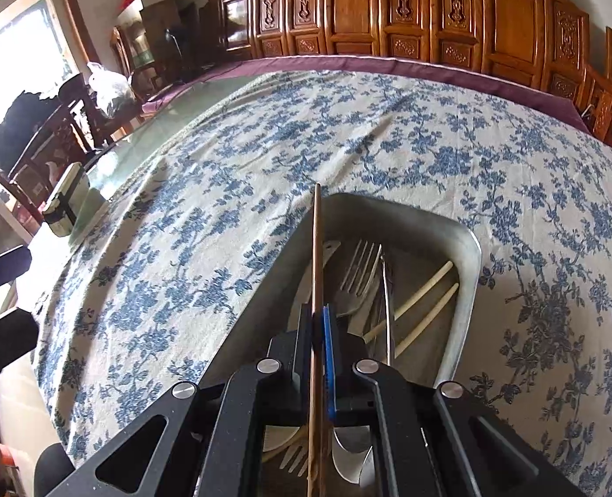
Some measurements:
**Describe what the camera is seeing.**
A black gripper holds a thin brown stick above a grey tray of forks, spoons and pale sticks, on a table with a floral cloth and carved wooden furniture behind it.

**What distance is there between the metal tray seen at [468, 275] and the spot seen at [316, 267]? Roughly is fine. Spell it out.**
Ten centimetres.

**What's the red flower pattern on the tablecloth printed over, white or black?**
The flowers are blue, on white.

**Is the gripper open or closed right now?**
It's closed around a thin brown stick.

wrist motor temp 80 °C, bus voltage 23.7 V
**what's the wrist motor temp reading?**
80 °C

**How far does the camera sit from the spot seen at [316, 267]? Roughly is fine. Spell it out.**
Fourteen centimetres.

